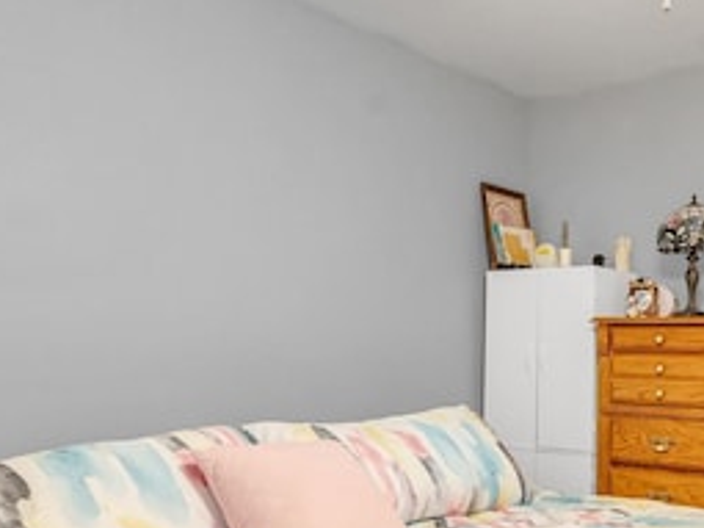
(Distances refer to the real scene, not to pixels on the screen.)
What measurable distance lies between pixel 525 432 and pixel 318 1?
1982 millimetres

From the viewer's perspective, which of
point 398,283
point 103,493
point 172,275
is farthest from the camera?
point 398,283

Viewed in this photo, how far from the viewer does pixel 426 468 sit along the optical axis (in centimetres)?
237

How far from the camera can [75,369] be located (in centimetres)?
265

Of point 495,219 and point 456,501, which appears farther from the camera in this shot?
point 495,219

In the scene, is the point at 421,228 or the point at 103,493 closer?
the point at 103,493

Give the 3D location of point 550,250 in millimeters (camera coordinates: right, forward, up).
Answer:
(963, 3930, 69)

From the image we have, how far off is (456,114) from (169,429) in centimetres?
198

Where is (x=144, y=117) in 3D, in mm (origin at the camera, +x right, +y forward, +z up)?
(-612, 2881, 442)

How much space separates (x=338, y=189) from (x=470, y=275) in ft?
2.77

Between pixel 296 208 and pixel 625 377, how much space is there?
58.9 inches

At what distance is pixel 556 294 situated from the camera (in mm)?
3653

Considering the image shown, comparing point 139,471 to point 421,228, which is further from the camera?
point 421,228

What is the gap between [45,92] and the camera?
2.69 meters

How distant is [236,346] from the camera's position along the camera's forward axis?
3015mm

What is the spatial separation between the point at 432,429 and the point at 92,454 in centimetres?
98

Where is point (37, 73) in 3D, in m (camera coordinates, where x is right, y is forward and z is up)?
(-0.85, 2.68, 0.52)

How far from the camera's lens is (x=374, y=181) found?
11.6 feet

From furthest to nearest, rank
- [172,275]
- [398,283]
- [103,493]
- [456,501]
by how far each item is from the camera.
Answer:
[398,283] > [172,275] > [456,501] > [103,493]

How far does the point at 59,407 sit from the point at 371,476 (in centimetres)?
96

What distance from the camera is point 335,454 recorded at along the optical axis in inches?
83.8

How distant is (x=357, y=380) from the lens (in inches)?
133

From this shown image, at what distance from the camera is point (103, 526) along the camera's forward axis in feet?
5.96
